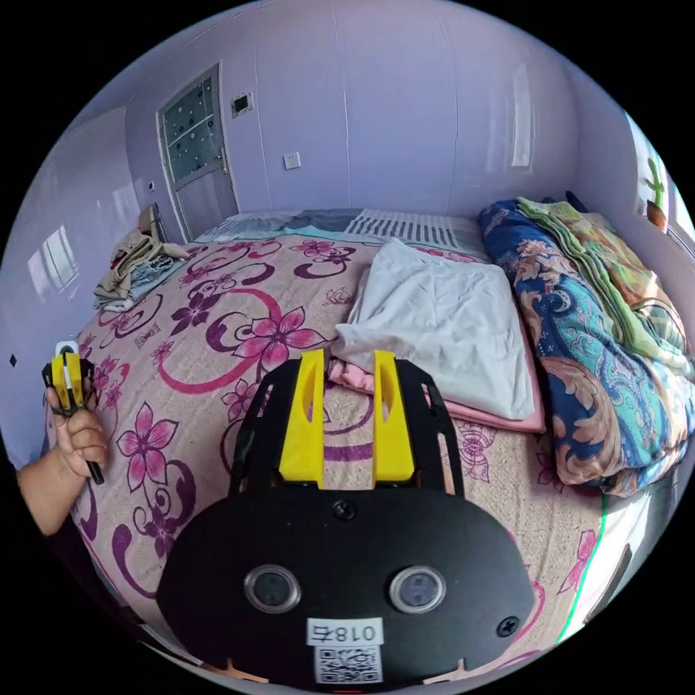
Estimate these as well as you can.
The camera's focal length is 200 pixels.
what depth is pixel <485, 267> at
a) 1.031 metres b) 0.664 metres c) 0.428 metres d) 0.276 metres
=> c) 0.428 metres
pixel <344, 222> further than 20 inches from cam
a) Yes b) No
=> a) Yes
